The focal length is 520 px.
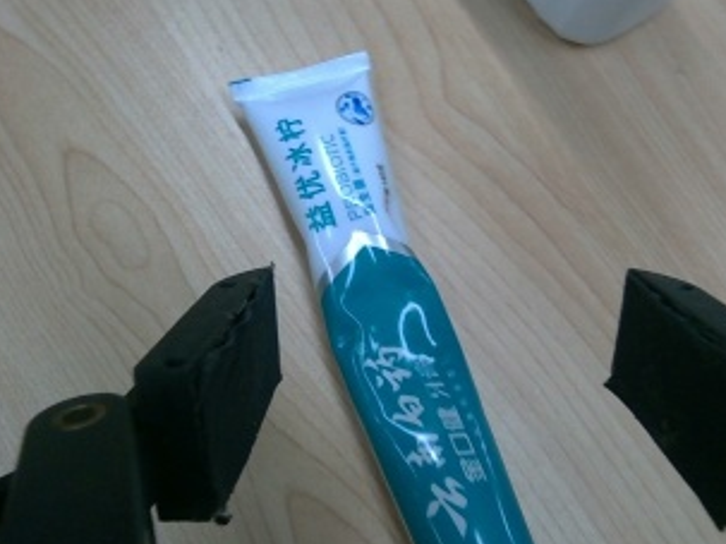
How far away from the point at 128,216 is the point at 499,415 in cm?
13.3

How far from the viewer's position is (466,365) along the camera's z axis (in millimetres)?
157

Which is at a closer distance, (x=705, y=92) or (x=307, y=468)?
(x=307, y=468)

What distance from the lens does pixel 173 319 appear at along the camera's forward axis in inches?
6.35

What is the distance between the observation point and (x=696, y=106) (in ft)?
0.662

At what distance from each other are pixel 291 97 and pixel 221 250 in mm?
53

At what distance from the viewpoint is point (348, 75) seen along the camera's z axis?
0.172 m

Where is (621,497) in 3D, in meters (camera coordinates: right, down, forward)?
(0.085, 0.074, 0.165)

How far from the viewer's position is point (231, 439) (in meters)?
0.078

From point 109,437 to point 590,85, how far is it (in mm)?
203

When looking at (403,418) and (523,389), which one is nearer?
(403,418)

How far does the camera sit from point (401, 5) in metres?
0.194

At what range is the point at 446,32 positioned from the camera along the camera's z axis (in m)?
0.194

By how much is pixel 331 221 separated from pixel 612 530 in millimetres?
134

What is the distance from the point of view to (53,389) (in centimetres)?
15.4

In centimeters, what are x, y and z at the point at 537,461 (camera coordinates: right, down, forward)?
(5.7, 6.1, 16.5)

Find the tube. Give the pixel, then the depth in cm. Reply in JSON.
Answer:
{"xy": [398, 341], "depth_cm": 15.1}

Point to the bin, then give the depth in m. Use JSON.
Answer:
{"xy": [600, 5], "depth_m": 0.178}

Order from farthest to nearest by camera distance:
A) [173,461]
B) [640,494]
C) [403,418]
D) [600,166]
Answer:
[600,166] > [640,494] > [403,418] > [173,461]
